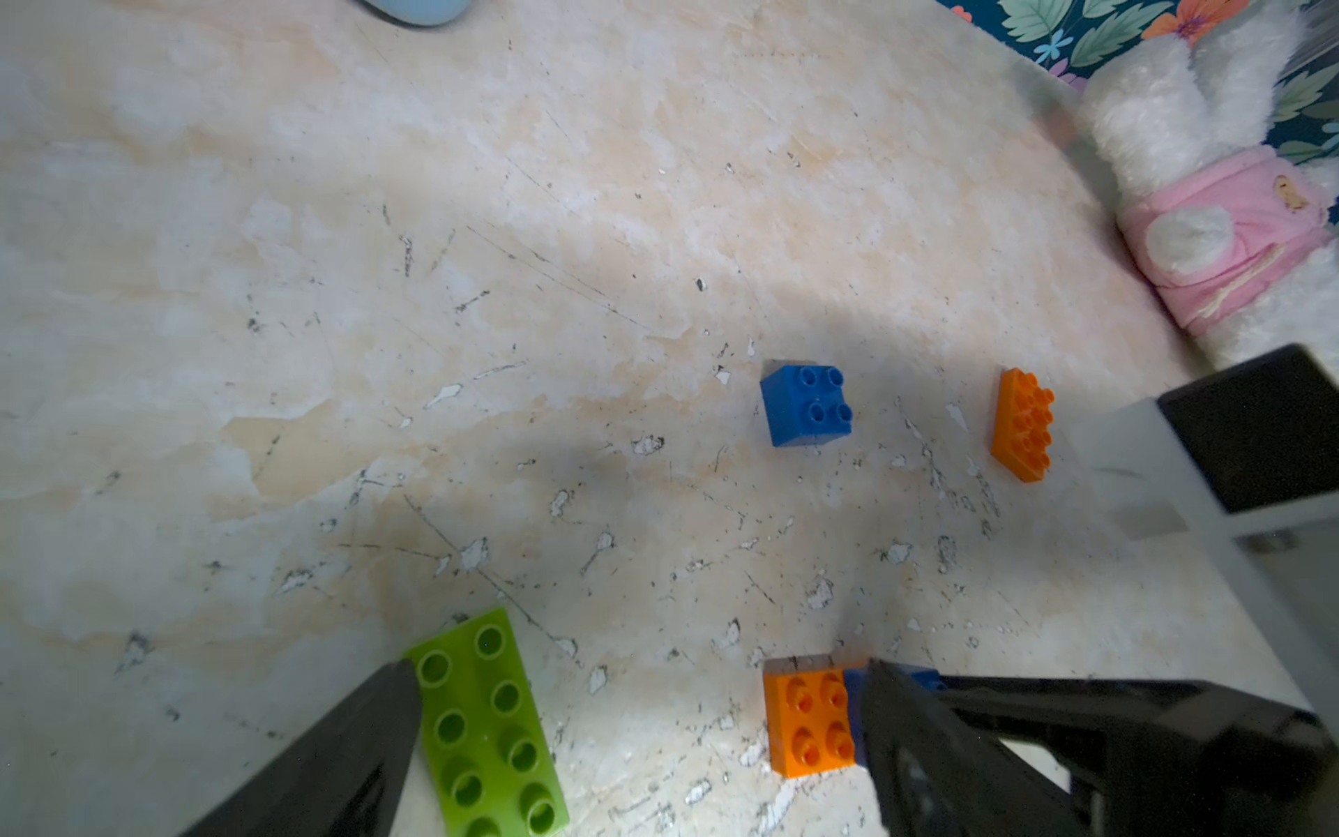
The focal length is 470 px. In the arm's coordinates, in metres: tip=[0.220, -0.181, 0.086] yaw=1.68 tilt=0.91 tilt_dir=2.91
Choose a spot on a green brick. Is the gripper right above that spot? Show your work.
Green brick: pixel (490, 762)
Spot straight below the gripper: (558, 658)
Error right in the image: about -0.021 m
Error up in the image: about -0.024 m
Image right, in the arm's axes = (cos(yaw), sin(yaw)) = (cos(1.68), sin(1.68)) = (-0.109, 0.994)
Image up, in the arm's axes = (-sin(yaw), cos(yaw)) = (-0.994, -0.109)
Move = error right * image right + error up * image up = -0.021 * (-0.109, 0.994) + (-0.024) * (-0.994, -0.109) = (0.026, -0.018) m
New position = tip + move = (0.220, -0.181) + (0.026, -0.018) = (0.246, -0.199) m
Distance to move = sqrt(0.026^2 + (-0.018)^2) = 0.032 m
Lined up (within 0.02 m)? 0.032 >= 0.02, so no
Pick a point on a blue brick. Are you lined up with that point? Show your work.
Blue brick: pixel (802, 390)
Spot straight below the gripper: (558, 658)
Error right in the image: about 0.100 m
Error up in the image: about 0.102 m
Image right, in the arm's axes = (cos(yaw), sin(yaw)) = (cos(1.68), sin(1.68)) = (-0.109, 0.994)
Image up, in the arm's axes = (-sin(yaw), cos(yaw)) = (-0.994, -0.109)
Move = error right * image right + error up * image up = 0.100 * (-0.109, 0.994) + 0.102 * (-0.994, -0.109) = (-0.112, 0.088) m
New position = tip + move = (0.220, -0.181) + (-0.112, 0.088) = (0.108, -0.093) m
Distance to move = sqrt((-0.112)^2 + 0.088^2) = 0.142 m
Lined up (within 0.02 m)? 0.142 >= 0.02, so no
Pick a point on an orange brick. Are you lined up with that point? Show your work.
Orange brick: pixel (1025, 416)
Spot straight below the gripper: (558, 658)
Error right in the image: about 0.278 m
Error up in the image: about 0.117 m
Image right, in the arm's axes = (cos(yaw), sin(yaw)) = (cos(1.68), sin(1.68)) = (-0.109, 0.994)
Image up, in the arm's axes = (-sin(yaw), cos(yaw)) = (-0.994, -0.109)
Move = error right * image right + error up * image up = 0.278 * (-0.109, 0.994) + 0.117 * (-0.994, -0.109) = (-0.147, 0.264) m
New position = tip + move = (0.220, -0.181) + (-0.147, 0.264) = (0.073, 0.083) m
Distance to move = sqrt((-0.147)^2 + 0.264^2) = 0.302 m
Lined up (within 0.02 m)? 0.302 >= 0.02, so no
